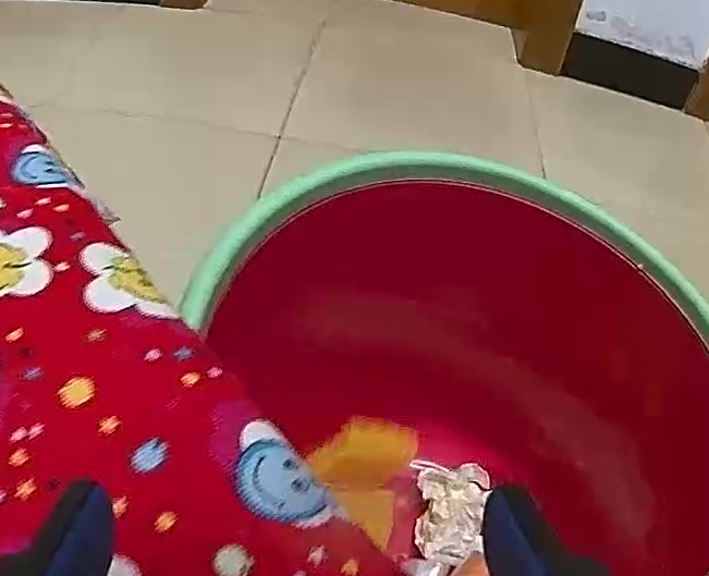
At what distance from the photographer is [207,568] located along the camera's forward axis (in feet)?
0.499

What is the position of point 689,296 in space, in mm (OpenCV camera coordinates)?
(156, 3, 283)

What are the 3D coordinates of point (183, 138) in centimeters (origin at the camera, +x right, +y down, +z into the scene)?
(-30.8, -27.4, 117.3)

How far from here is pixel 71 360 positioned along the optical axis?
0.185m

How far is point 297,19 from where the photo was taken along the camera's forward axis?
1.532 m

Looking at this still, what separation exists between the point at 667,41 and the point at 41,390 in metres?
1.626

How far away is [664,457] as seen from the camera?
0.294 metres

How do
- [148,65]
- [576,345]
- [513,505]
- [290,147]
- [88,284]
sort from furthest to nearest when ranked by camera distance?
[148,65]
[290,147]
[576,345]
[88,284]
[513,505]

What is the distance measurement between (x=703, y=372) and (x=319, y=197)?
191mm

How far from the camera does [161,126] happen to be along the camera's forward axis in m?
1.191

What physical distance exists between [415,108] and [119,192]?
0.618 metres

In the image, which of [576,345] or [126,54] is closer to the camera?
[576,345]

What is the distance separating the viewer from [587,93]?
1.494 metres

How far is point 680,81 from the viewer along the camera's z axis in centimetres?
146.8

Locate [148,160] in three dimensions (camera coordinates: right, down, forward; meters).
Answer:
(-0.357, -0.226, 1.120)

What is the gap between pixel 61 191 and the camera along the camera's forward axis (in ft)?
0.772

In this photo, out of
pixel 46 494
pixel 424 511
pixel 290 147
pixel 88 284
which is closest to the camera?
pixel 46 494

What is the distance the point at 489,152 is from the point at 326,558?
1.187m

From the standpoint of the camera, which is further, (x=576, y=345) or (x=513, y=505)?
(x=576, y=345)

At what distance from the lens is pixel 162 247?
3.237ft

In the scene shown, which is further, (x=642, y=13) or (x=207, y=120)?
(x=642, y=13)

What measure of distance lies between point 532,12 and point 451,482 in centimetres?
136.8

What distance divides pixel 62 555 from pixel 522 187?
0.276 meters
